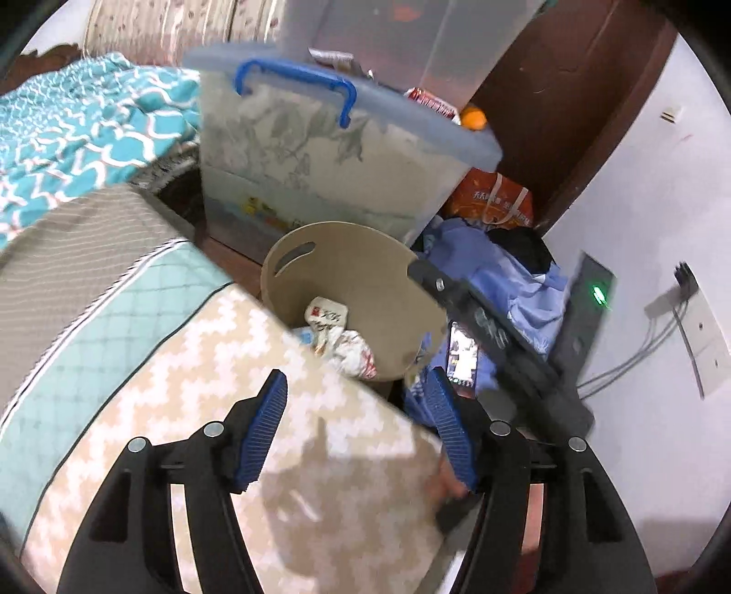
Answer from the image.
Say the depth of the beige bin seen at (347, 256). Give it in cm. Answer in JSON.
Answer:
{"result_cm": 38.8}
Depth to pixel (469, 286), please. Give it in cm. Answer in JSON.
Answer:
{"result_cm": 15.3}
What's the range from the camera to the white snack wrapper seen at (325, 315) in cm? Answer in JSON.
Answer:
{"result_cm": 42.6}
How far away does the orange bag seen at (494, 201) sit from the point where this was shot in cm? Answer in JSON.
Answer:
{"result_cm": 88.7}
Determine whether the patterned mattress seen at (182, 389) is positioned farther from the camera than the crumpled red-and-white paper seen at (352, 359). Answer in JSON.
Answer:
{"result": false}
